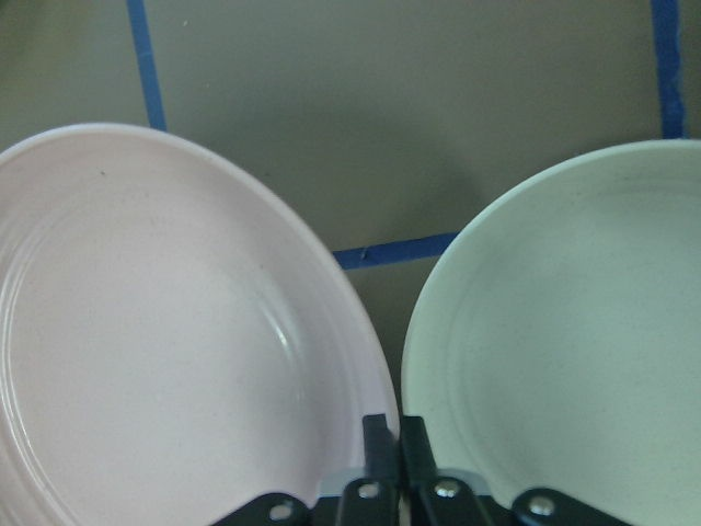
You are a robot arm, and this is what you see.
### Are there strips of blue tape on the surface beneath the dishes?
Yes, there are.

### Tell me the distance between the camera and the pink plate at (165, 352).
177 mm

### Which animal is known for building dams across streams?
The beaver is known for building dams across streams.

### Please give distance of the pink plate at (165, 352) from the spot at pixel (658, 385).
206 mm

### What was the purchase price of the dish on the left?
The price of the dish cannot be determined from the photo.

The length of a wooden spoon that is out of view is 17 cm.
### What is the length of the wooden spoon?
The wooden spoon is 17 cm long.

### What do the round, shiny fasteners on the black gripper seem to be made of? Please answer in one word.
Metal

